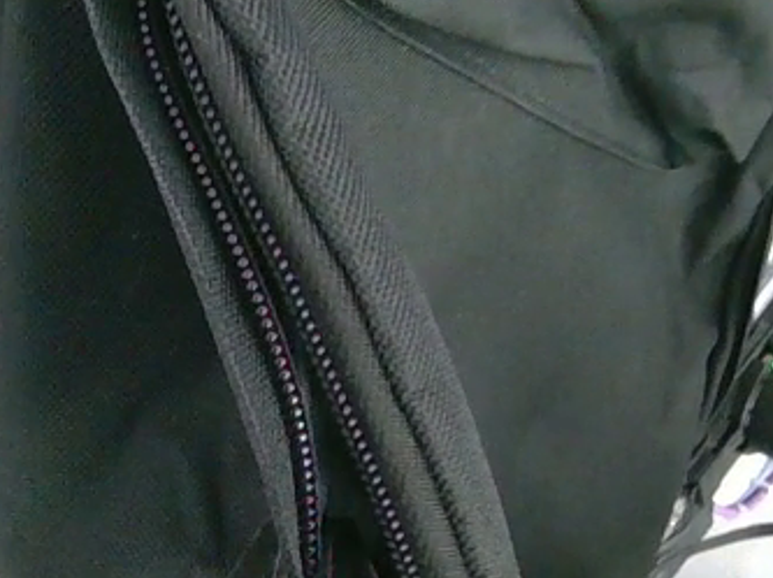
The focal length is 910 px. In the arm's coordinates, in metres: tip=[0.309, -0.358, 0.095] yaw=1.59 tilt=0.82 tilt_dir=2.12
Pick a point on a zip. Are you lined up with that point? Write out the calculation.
Zip: pixel (240, 219)
Going straight down, the gripper lands at: (312, 537)
Gap right in the image: about -0.005 m
Gap up in the image: about 0.052 m
Image right, in the arm's axes = (cos(yaw), sin(yaw)) = (cos(1.59), sin(1.59)) = (-0.019, 1.000)
Image up, in the arm's axes = (-sin(yaw), cos(yaw)) = (-1.000, -0.019)
Move = gap right * image right + gap up * image up = -0.005 * (-0.019, 1.000) + 0.052 * (-1.000, -0.019) = (-0.052, -0.006) m
Target = tip + move = (0.309, -0.358) + (-0.052, -0.006) = (0.257, -0.364) m
Length of the move = sqrt((-0.052)^2 + (-0.006)^2) = 0.052 m
Lined up (within 0.02 m)? 0.052 >= 0.02, so no
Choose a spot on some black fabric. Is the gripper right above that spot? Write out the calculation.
Black fabric: pixel (523, 91)
Going straight down, the gripper lands at: (312, 537)
Gap right in the image: about 0.136 m
Gap up in the image: about 0.048 m
Image right, in the arm's axes = (cos(yaw), sin(yaw)) = (cos(1.59), sin(1.59)) = (-0.019, 1.000)
Image up, in the arm's axes = (-sin(yaw), cos(yaw)) = (-1.000, -0.019)
Move = gap right * image right + gap up * image up = 0.136 * (-0.019, 1.000) + 0.048 * (-1.000, -0.019) = (-0.051, 0.135) m
Target = tip + move = (0.309, -0.358) + (-0.051, 0.135) = (0.258, -0.223) m
Length of the move = sqrt((-0.051)^2 + 0.135^2) = 0.144 m
Lined up (within 0.02 m)? 0.144 >= 0.02, so no
